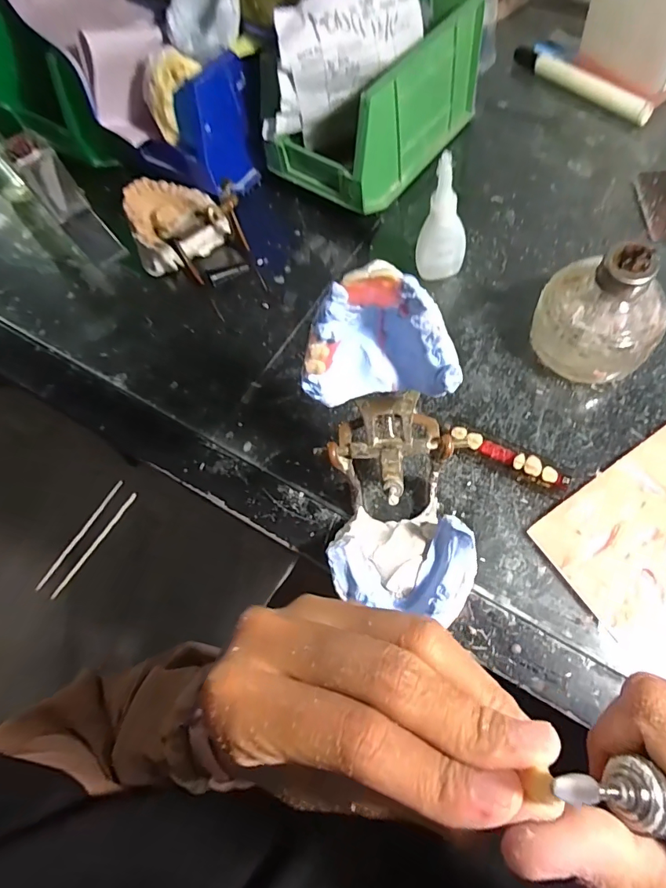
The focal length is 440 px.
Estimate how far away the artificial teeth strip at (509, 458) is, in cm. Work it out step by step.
Opposite edges: (447, 431), (570, 482)
Real size across the line of sight ~ 8.3 cm
Size in the image = sqrt((570 - 447)**2 + (482 - 431)**2) = 133 px
Distance from the camera = focal length * real size / size in the image = 440 * 8.3 / 133 = 27.5 cm
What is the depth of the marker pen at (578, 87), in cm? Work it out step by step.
Opposite edges: (516, 49), (650, 119)
Real size across the line of sight ~ 13.9 cm
Size in the image = sqrt((650 - 516)**2 + (119 - 49)**2) = 151 px
Distance from the camera = focal length * real size / size in the image = 440 * 13.9 / 151 = 40.5 cm
